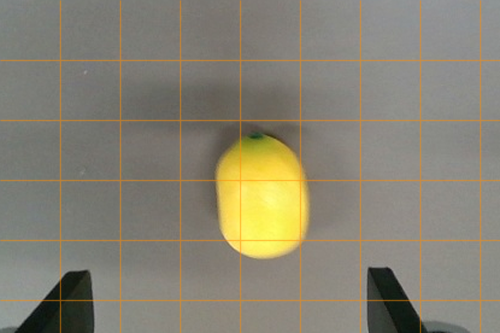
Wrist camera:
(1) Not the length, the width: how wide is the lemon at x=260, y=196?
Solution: I'd put it at 6 cm.
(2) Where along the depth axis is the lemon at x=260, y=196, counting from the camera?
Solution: 30 cm or so.
